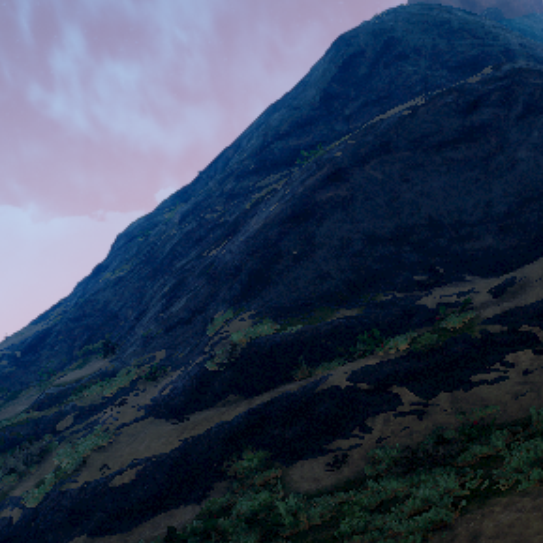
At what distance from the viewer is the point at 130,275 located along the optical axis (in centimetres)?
3422

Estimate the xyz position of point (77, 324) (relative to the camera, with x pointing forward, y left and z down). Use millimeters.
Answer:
(33189, 9482, 2975)

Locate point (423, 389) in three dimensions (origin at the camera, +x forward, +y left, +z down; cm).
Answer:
(1123, -294, 228)

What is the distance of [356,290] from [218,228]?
1350 cm

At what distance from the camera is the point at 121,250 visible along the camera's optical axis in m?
43.1

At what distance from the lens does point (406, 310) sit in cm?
1546

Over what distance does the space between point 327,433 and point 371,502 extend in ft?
11.8

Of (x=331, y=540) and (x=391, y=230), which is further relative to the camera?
(x=391, y=230)

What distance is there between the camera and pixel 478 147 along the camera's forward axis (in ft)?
70.1

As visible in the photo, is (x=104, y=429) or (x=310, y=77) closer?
(x=104, y=429)

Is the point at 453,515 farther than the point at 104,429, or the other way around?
the point at 104,429

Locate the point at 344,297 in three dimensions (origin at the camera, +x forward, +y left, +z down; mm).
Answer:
(17462, -2136, 791)

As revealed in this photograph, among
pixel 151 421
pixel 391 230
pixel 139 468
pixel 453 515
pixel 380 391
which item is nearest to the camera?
pixel 453 515

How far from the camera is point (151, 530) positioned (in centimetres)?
1132

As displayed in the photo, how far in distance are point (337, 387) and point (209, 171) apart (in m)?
35.4

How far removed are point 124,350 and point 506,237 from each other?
14.6 meters

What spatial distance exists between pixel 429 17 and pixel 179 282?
26.7m

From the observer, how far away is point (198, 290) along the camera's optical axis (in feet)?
75.6

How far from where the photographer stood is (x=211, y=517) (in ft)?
34.1

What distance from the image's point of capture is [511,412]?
918 cm

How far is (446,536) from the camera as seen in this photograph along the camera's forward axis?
18.4ft

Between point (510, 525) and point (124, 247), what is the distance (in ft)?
130

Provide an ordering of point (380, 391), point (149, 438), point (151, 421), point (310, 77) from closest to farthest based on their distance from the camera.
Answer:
point (380, 391) → point (149, 438) → point (151, 421) → point (310, 77)
